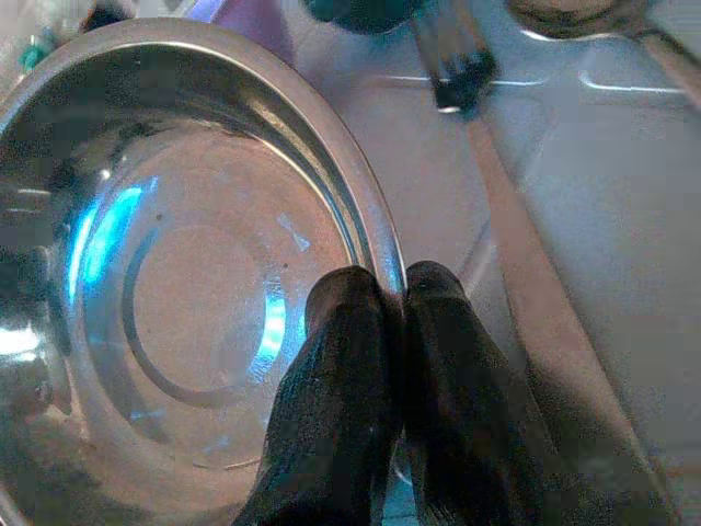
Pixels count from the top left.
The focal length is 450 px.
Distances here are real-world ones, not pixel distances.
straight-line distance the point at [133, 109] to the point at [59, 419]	10.5 centimetres
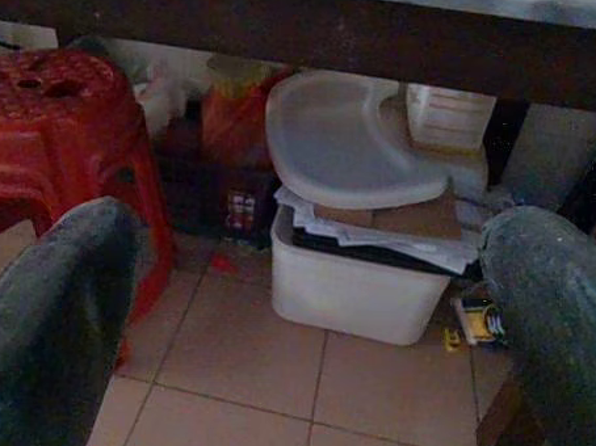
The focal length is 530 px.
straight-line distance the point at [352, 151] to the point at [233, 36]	51.7 centimetres
